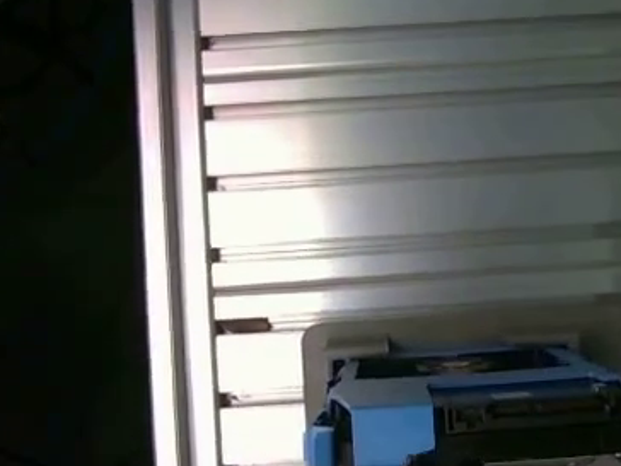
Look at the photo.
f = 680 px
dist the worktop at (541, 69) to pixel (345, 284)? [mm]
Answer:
163 millimeters
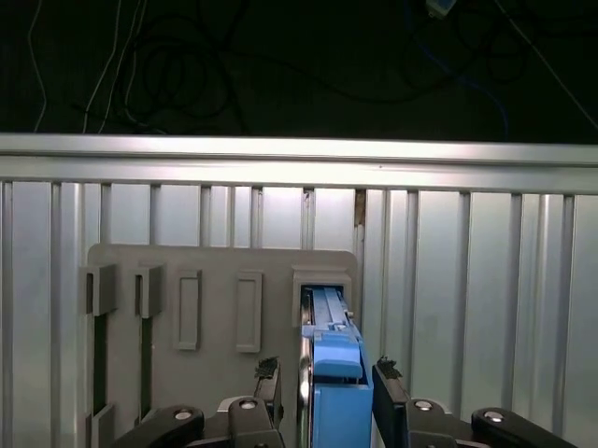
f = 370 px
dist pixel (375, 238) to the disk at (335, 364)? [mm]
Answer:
169 millimeters
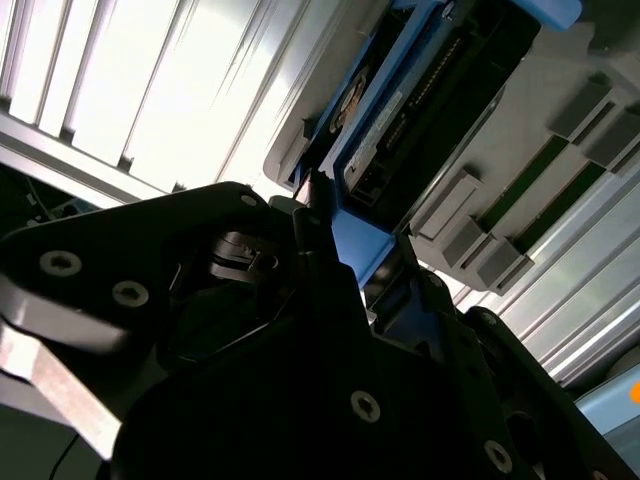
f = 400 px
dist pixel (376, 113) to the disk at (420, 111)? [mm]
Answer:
20 millimeters
